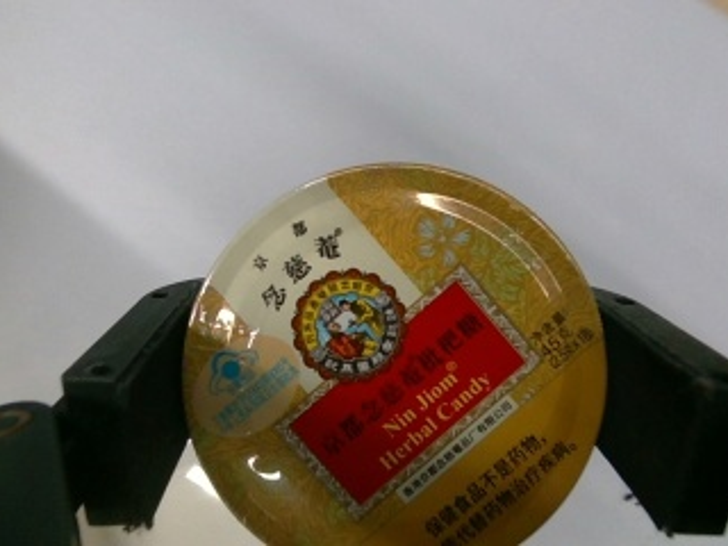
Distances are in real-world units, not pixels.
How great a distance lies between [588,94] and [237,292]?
18.8 cm

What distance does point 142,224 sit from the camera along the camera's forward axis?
0.19 metres

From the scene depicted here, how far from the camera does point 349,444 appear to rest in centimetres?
8.0

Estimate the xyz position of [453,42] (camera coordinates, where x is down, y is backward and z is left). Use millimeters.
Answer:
(-98, -212, -38)

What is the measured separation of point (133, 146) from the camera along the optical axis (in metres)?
0.20

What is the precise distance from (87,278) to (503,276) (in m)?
0.17

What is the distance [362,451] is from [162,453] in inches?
1.26

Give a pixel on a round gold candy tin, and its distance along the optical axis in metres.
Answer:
(392, 360), 0.080 metres

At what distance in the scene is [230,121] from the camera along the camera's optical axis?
202mm

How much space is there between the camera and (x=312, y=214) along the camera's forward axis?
0.08 m

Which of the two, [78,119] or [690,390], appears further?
[78,119]

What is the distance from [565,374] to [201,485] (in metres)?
0.15

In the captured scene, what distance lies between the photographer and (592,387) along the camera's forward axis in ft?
0.27

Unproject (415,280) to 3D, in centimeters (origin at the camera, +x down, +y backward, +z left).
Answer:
(0.1, -8.0, -0.8)

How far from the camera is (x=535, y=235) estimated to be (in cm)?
8.1

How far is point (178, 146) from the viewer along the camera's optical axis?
7.85 inches

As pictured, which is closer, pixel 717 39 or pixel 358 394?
pixel 358 394
